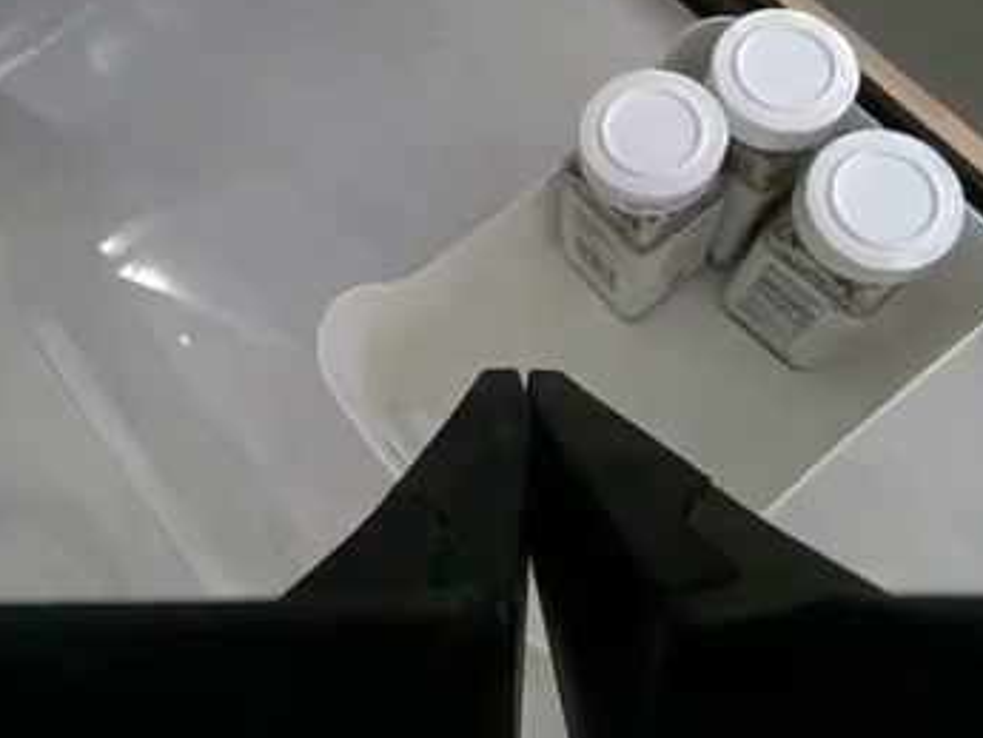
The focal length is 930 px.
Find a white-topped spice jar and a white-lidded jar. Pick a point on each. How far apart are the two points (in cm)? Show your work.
White-topped spice jar: pixel (784, 61), depth: about 29.0 cm
White-lidded jar: pixel (867, 229), depth: about 26.8 cm
Difference across the image: about 5.6 cm
Depth difference = 29.0 - 26.8 = 2.2 cm
Straight-line distance = sqrt(difference across the image^2 + depth difference^2) = sqrt(5.6^2 + 2.2^2) = 6.0 cm
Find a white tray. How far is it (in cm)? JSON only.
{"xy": [494, 309], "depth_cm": 38.6}
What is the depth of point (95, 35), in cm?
46.4
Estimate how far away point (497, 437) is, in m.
0.09
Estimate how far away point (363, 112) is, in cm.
43.2
